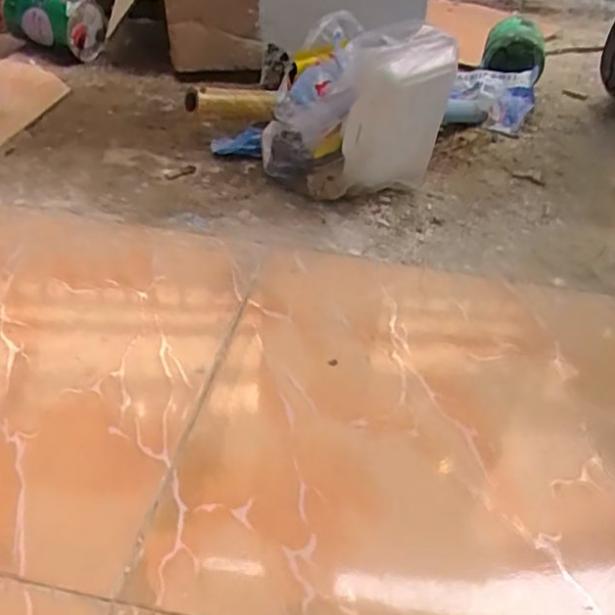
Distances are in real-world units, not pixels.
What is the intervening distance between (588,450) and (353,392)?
19.6 cm

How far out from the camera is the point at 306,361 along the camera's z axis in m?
0.566

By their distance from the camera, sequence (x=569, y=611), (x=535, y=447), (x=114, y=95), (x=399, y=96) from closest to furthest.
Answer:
(x=569, y=611) → (x=535, y=447) → (x=399, y=96) → (x=114, y=95)

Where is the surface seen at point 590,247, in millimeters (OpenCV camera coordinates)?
(322, -69, 708)

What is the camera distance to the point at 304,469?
48.3 centimetres

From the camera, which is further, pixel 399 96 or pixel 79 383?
pixel 399 96

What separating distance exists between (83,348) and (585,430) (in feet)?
1.462

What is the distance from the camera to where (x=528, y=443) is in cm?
50.5

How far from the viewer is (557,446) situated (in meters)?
0.506

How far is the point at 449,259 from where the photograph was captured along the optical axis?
2.299 feet

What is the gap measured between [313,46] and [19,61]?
22.46 inches

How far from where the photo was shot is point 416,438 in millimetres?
504

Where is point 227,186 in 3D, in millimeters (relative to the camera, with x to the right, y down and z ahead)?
(-104, -158, 817)

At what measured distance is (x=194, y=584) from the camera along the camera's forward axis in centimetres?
41.3

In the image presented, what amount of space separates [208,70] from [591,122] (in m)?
0.636

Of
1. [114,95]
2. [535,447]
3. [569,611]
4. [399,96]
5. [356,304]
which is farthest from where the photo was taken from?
[114,95]

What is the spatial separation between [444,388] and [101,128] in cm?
62.9

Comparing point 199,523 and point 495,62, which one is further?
point 495,62

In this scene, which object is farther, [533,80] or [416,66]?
[533,80]

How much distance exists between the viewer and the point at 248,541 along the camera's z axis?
17.18 inches

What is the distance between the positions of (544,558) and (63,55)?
105.1 cm

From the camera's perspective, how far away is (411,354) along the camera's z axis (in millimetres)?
585

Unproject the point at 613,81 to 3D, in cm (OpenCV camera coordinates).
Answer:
(45.9, -33.9, 93.3)
